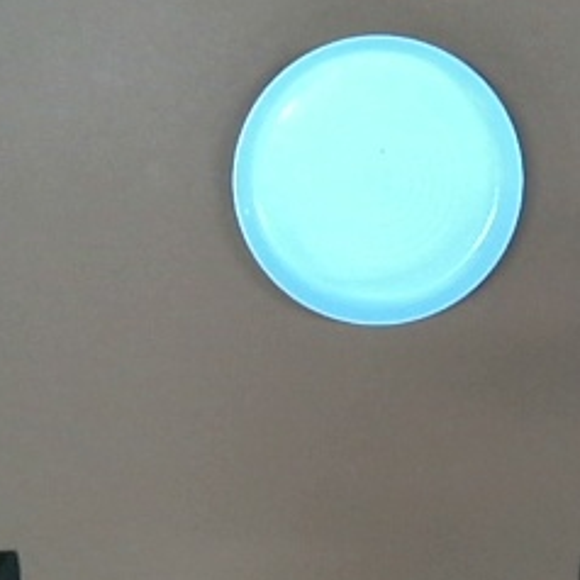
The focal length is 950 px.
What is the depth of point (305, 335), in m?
0.639
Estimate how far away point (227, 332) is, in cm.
63.9
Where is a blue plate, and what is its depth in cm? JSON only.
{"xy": [381, 166], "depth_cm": 61.5}
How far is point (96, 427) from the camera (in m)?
0.648
